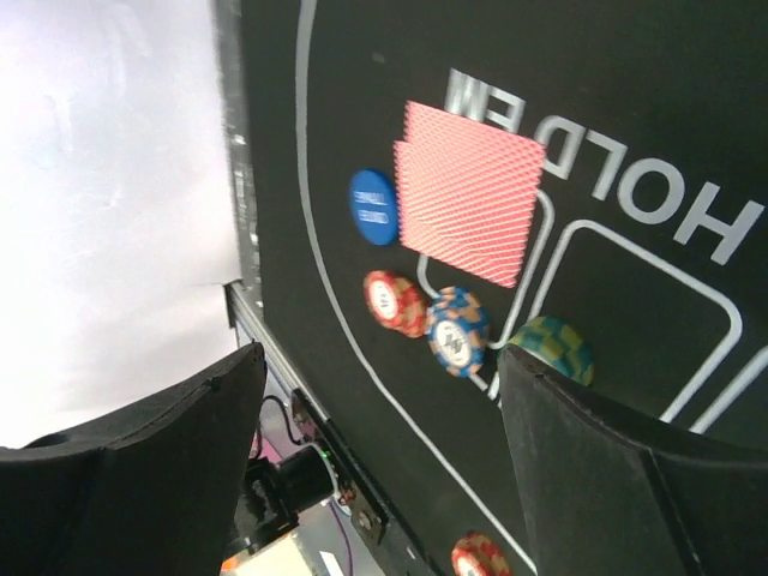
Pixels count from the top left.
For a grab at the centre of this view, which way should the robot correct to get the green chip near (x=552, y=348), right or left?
Right.
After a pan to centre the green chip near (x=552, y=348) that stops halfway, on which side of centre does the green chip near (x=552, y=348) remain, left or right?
Right.
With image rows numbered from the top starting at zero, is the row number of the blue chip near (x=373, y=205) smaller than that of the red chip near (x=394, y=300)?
Yes.
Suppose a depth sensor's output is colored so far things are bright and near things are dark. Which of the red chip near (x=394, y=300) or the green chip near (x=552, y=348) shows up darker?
The green chip.
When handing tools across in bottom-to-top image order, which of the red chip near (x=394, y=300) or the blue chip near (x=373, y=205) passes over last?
The blue chip.
